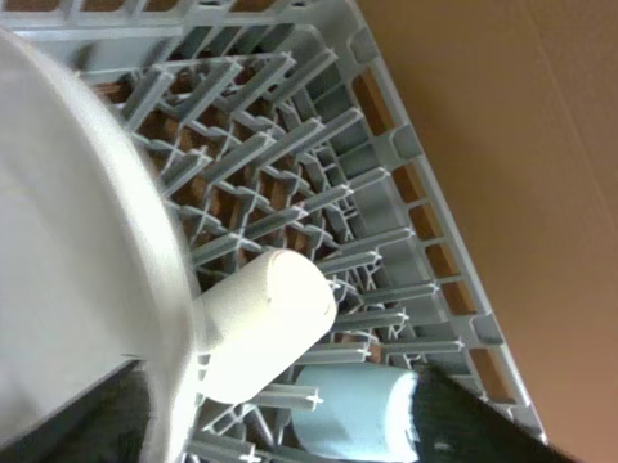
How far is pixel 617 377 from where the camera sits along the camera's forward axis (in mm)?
488

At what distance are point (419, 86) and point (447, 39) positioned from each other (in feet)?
0.193

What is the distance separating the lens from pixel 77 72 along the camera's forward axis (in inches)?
11.01

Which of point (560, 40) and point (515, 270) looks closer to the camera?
point (560, 40)

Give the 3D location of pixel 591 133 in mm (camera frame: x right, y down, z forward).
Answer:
(281, -98, 434)

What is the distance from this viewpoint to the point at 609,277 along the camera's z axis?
0.463 metres

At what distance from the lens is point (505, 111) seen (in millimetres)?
470

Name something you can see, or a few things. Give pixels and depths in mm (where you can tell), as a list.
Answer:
- pale blue cup [354, 405]: 285 mm
- white cup [263, 320]: 242 mm
- white plate [0, 232]

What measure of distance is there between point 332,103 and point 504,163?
0.212m

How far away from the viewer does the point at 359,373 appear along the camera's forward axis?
29.8 centimetres

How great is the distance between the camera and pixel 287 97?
0.397m

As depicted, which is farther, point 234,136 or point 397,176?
point 397,176

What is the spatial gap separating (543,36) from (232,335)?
421 millimetres

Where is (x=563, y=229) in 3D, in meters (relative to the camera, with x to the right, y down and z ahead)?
(0.277, -0.002, 0.475)

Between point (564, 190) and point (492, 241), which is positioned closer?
point (564, 190)

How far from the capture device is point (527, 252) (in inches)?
19.84

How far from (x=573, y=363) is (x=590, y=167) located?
0.233 meters

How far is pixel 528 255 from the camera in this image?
1.653 feet
